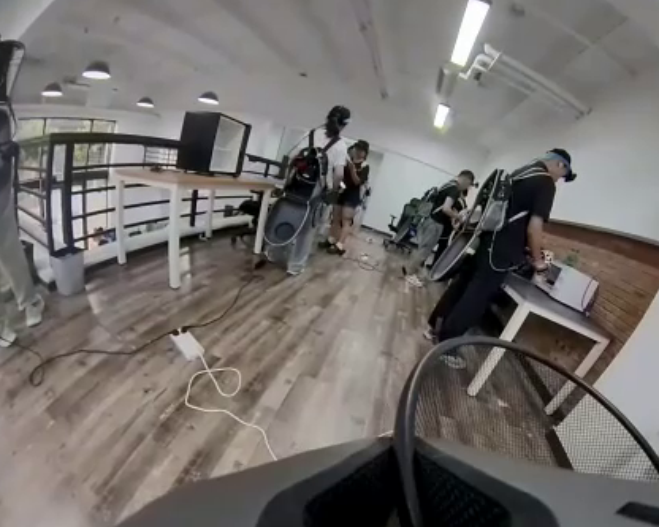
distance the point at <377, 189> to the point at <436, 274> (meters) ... 4.79
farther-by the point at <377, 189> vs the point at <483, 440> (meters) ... 5.07
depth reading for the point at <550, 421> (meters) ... 0.97
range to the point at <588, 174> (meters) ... 1.44
